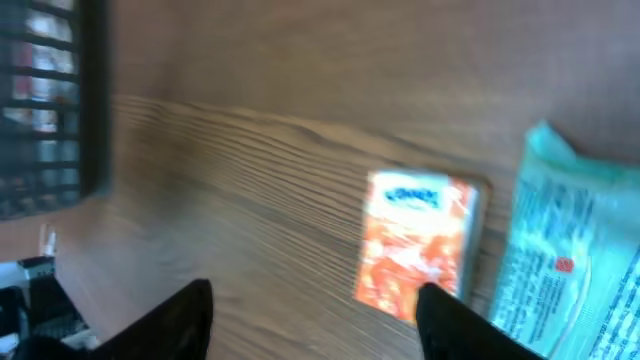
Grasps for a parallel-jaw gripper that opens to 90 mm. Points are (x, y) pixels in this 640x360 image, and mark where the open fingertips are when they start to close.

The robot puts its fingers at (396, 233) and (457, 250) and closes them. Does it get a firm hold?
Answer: No

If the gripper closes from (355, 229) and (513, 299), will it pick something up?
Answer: Yes

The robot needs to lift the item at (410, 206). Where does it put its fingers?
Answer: [[404, 155], [457, 310]]

